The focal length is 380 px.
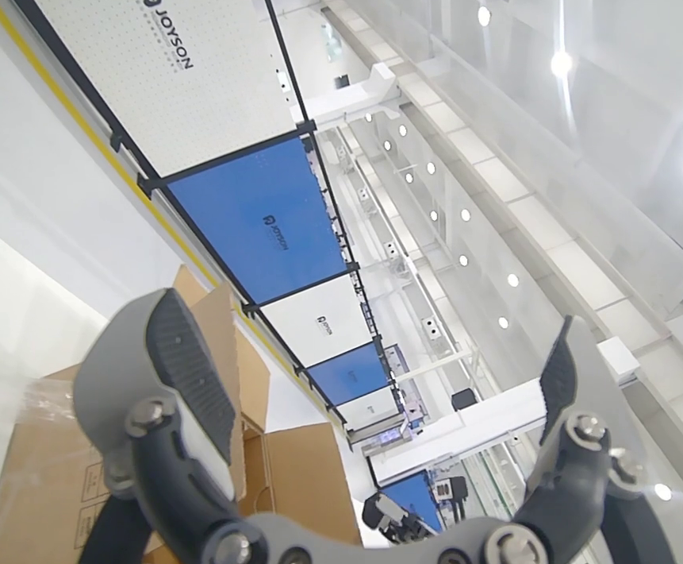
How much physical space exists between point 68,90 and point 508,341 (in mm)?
7402

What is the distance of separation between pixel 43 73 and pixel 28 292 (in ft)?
6.69

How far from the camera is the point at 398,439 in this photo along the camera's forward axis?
6263 mm

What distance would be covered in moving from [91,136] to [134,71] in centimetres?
42.0

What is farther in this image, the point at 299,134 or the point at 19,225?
the point at 299,134

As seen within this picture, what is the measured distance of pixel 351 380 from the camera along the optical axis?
17.303 feet

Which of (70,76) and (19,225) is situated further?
(70,76)

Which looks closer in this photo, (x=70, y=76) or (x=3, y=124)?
(x=3, y=124)

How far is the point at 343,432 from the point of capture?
6.19m

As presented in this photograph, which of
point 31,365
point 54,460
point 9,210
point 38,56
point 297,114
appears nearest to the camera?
point 54,460

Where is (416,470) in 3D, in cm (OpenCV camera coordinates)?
(123.6, 314.6, 607.4)

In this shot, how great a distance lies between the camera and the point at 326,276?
367.9 cm

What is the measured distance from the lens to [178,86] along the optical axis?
7.262ft

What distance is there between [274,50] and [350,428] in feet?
18.75

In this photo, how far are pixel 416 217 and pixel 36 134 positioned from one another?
747.4 cm

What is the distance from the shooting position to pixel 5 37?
5.624 feet

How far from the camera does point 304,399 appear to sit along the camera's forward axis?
4.58 m

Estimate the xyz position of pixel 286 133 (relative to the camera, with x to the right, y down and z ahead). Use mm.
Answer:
(-357, -978, 2557)

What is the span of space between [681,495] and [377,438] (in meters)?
4.92

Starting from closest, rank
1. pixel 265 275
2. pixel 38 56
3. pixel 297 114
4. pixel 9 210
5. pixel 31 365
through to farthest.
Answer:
1. pixel 31 365
2. pixel 9 210
3. pixel 38 56
4. pixel 297 114
5. pixel 265 275

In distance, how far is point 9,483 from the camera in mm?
376

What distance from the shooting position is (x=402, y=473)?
237.49 inches

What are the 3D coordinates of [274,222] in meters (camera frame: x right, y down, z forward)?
(-0.521, -0.468, 3.072)
